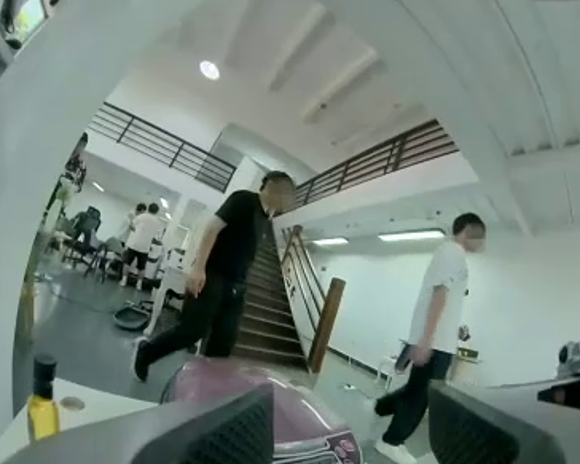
Estimate the distance between the camera and the spot at pixel [405, 276]. (in metres) Number only.

3.63

How far are the spot at pixel [184, 129] and the spot at pixel [357, 82] from each other? (in metres) Number only.

4.79

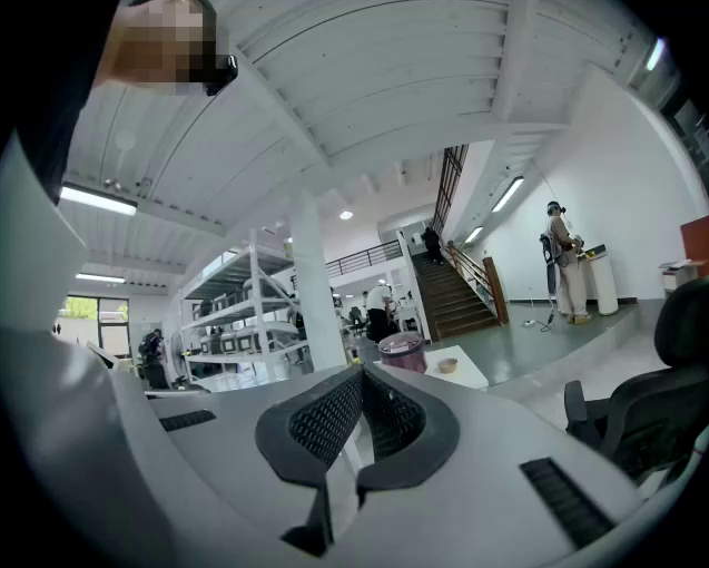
Estimate the distance between the camera and the spot at pixel [261, 213]. (in metres) Number only.

1.99

How far are the spot at pixel [302, 160] and the spot at pixel [361, 282] from each other? (in metres) Number only.

6.57

